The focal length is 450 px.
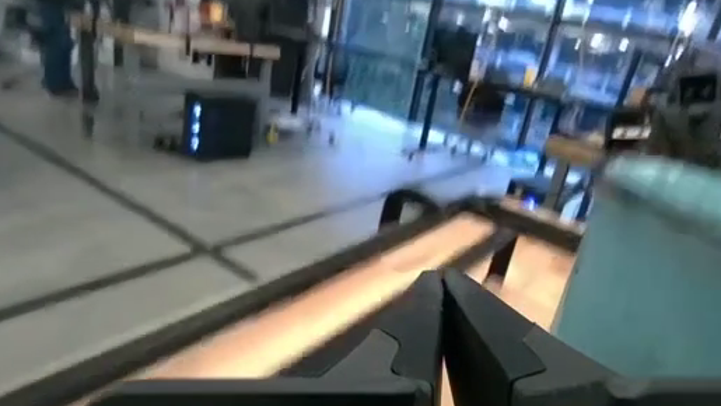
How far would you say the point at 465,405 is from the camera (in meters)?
0.08

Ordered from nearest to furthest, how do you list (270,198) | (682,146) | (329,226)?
(682,146) → (329,226) → (270,198)

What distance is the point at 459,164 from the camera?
4988 millimetres

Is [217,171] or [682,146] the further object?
[217,171]

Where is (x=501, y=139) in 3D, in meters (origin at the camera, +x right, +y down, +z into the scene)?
(1.520, -0.682, 4.769)

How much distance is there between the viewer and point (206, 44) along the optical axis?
3.35m

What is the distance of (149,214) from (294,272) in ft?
7.64

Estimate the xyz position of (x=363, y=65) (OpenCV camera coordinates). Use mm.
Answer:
(44, -1629, 5404)

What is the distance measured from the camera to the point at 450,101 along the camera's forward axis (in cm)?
497.7

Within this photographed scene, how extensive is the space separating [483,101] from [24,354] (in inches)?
171.57

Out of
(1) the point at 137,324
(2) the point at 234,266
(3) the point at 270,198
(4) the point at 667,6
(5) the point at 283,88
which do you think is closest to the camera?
(1) the point at 137,324

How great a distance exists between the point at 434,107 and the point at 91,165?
3.36 m

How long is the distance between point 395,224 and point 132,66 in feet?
10.75

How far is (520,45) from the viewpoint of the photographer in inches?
173.99

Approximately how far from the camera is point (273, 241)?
2.50 meters

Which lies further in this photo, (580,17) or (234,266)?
(580,17)

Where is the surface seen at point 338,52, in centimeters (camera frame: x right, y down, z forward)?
(-25.8, -181.4, 553.7)

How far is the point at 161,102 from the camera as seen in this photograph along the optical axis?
367.1 centimetres

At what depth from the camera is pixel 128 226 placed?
2404 millimetres

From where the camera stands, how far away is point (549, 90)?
409.6 cm

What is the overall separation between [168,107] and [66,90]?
120.8cm

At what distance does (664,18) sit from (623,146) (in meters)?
4.36

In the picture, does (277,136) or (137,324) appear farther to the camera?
(277,136)
